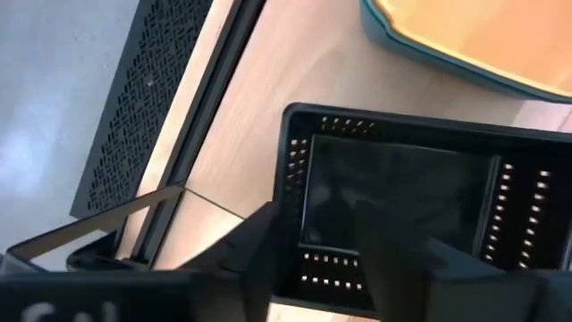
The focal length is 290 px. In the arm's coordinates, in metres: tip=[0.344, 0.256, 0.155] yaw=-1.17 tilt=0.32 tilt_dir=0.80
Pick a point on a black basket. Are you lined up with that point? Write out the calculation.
Black basket: at (402, 201)
Where the gripper would land: (321, 181)
Error right in the picture ≈ 0.060 m
Error up in the picture ≈ -0.016 m
Picture right, in the arm's axes = (cos(yaw), sin(yaw)) = (cos(-1.17), sin(-1.17)) = (0.390, -0.921)
Picture up, in the arm's axes = (-sin(yaw), cos(yaw)) = (0.921, 0.390)
Move = error right × picture right + error up × picture up = 0.060 × (0.390, -0.921) + (-0.016) × (0.921, 0.390) = (0.009, -0.062) m
New position = tip + move = (0.344, 0.256) + (0.009, -0.062) = (0.353, 0.194) m
Distance to move = √(0.009² + (-0.062)²) = 0.063 m
Lined up (within 0.02 m)? 0.063 ≥ 0.02, so no
